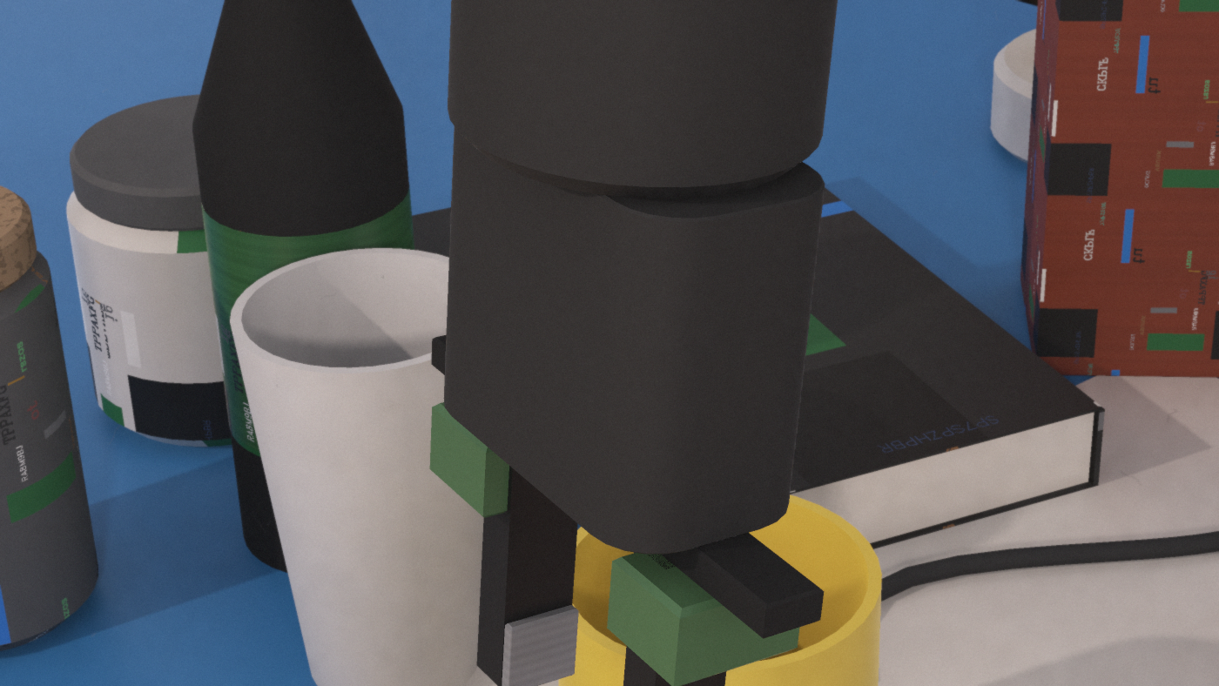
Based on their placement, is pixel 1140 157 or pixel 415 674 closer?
pixel 415 674

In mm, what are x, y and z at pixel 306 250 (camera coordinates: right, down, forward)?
(-85, -26, 650)

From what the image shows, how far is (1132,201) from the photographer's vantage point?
76.3 cm

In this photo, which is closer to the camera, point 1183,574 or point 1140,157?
point 1183,574

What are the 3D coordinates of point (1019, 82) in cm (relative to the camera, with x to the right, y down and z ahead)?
(16.5, -10.5, 93.7)

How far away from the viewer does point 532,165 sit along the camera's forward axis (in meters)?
0.329

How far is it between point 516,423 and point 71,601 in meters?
0.351

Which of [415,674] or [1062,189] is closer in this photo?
[415,674]

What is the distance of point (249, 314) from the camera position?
0.618 m

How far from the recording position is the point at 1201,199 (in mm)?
761

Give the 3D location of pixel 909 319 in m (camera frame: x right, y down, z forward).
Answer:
(0.100, -0.008, 0.774)

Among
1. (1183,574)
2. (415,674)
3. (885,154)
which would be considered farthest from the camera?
(885,154)

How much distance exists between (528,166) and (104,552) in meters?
0.425

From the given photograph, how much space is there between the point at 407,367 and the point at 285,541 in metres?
0.075

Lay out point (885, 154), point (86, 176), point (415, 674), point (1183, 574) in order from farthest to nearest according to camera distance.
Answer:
1. point (885, 154)
2. point (86, 176)
3. point (1183, 574)
4. point (415, 674)

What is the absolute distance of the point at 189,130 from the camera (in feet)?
2.513

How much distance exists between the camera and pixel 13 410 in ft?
2.098

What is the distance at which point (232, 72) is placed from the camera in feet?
2.093

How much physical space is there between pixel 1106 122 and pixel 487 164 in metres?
0.434

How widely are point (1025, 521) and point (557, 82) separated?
0.429 m

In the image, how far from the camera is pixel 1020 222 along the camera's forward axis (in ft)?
2.959

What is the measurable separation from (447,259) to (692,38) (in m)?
0.323

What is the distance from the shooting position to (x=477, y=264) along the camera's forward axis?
36.6 centimetres
